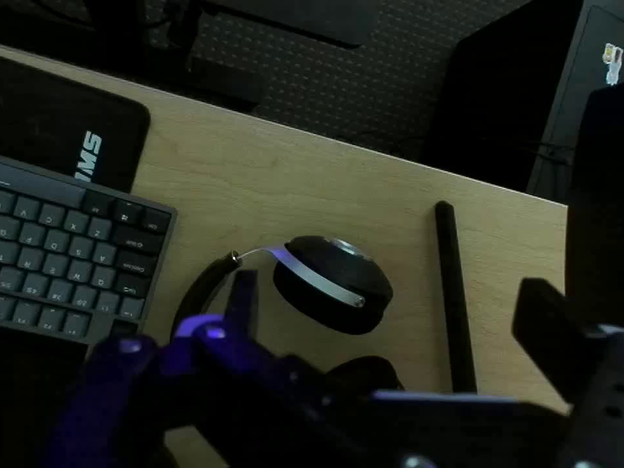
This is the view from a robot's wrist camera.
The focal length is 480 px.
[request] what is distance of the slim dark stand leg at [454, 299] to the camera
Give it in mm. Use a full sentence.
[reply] From where the picture was taken, the slim dark stand leg at [454, 299] is about 496mm away.
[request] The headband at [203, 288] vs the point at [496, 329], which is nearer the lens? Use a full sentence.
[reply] Checking the headband at [203, 288] against the point at [496, 329], the one with less depth is the headband at [203, 288].
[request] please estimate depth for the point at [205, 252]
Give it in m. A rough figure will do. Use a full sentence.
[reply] The z-distance from the camera to the point at [205, 252] is 0.45m.
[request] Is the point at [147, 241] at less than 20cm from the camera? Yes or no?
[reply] no
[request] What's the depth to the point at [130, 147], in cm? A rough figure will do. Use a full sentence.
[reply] The point at [130, 147] sits 42cm from the camera.
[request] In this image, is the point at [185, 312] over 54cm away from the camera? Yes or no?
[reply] no
